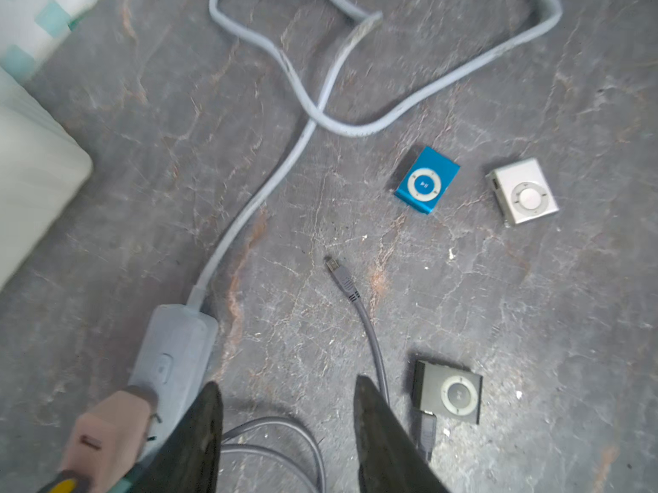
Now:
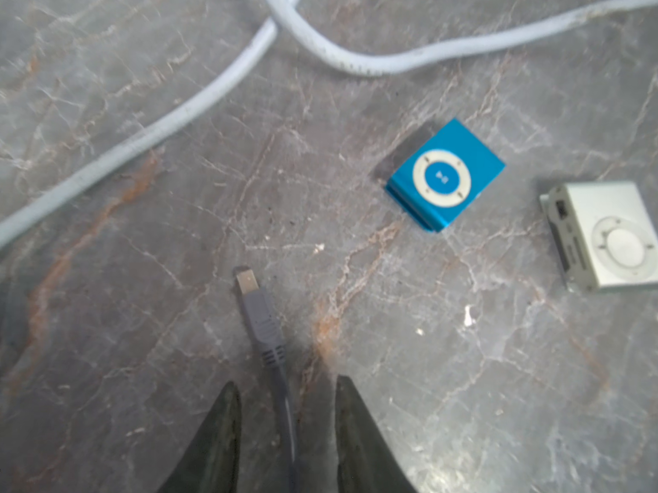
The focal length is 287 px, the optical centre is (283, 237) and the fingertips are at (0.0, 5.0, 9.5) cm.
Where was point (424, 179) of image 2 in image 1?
[414, 188]
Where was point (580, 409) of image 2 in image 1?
[515, 286]
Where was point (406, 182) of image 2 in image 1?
[405, 191]
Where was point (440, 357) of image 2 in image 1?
[439, 278]
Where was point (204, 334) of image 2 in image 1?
[316, 295]
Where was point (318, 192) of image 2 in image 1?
[357, 206]
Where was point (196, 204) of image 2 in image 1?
[293, 230]
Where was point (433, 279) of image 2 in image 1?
[429, 239]
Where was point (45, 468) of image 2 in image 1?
[262, 368]
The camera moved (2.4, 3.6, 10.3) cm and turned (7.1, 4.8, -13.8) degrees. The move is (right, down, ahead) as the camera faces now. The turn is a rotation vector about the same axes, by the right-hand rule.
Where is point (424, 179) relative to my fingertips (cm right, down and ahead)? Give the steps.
In image 1: (414, 188)
Lens distortion: small
Without the rotation = (414, 188) rotated by (-7.1, -4.8, 13.8) degrees = (389, 253)
Parallax in y = 253 − 179 = 74 px
Pixels from centre = 253 − 237 = 16 px
Depth = (focal length × move down − pixels from centre × move ahead) ÷ parallax = (287 × 3.6 − 16 × 10.3) ÷ 74 = (1033.2 − 164.8) ÷ 74 = 868.4 ÷ 74 = 11.7 cm
Right of the camera ≈ 5.8 cm
Down from the camera ≈ -2.2 cm
Offset = (right, down, depth) − fingertips = (5.8, -2.2, 11.7) − (0.0, 5.0, 9.5) = (5.8, -7.2, 2.2) cm
Would closing now pinch that exact spot? no
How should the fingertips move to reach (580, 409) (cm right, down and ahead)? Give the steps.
In image 1: (515, 286)
Lens distortion: small
Without the rotation = (515, 286) rotated by (-7.1, -4.8, 13.8) degrees = (464, 370)
Parallax in x = 464 − 580 = -116 px
Pixels from centre = 464 − 283 = 181 px
Depth = (focal length × move right − pixels from centre × move ahead) ÷ parallax = (287 × 2.4 − 181 × 10.3) ÷ (-116) = (688.8 − 1864.3) ÷ (-116) = -1175.5 ÷ (-116) = 10.1 cm
Right of the camera ≈ 10.5 cm
Down from the camera ≈ 5.7 cm
Offset = (right, down, depth) − fingertips = (10.5, 5.7, 10.1) − (0.0, 5.0, 9.5) = (10.5, 0.7, 0.6) cm
Would closing now pinch that exact spot? no
